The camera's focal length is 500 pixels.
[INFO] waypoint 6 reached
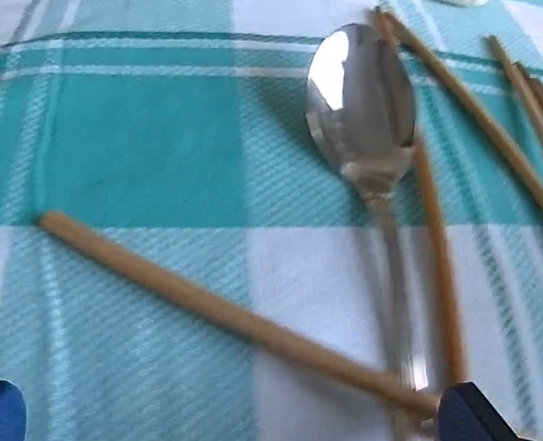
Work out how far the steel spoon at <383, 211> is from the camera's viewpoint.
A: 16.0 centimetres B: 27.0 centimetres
A: 16.0 centimetres
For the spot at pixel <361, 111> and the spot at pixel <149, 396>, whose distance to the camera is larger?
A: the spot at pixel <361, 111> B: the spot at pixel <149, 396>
A: the spot at pixel <361, 111>
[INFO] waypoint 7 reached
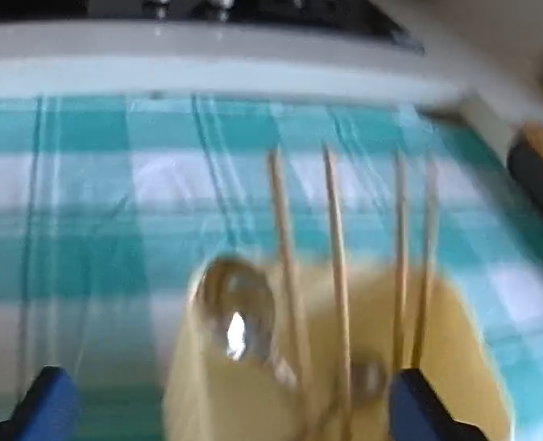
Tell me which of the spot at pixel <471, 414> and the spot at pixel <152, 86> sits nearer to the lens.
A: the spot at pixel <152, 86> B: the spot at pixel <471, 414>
B: the spot at pixel <471, 414>
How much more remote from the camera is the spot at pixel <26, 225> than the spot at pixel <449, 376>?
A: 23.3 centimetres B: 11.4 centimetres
B: 11.4 centimetres
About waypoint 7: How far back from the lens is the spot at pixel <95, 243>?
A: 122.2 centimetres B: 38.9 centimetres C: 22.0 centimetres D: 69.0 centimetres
B: 38.9 centimetres
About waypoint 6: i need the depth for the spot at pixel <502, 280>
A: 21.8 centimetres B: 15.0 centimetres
B: 15.0 centimetres
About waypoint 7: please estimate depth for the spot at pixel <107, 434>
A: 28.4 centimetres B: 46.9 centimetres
A: 28.4 centimetres
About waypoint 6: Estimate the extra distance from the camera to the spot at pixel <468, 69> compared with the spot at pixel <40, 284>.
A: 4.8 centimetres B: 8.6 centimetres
B: 8.6 centimetres
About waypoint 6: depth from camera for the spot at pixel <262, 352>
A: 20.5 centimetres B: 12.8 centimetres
B: 12.8 centimetres
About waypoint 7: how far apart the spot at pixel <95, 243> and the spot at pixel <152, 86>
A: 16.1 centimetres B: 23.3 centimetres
B: 23.3 centimetres
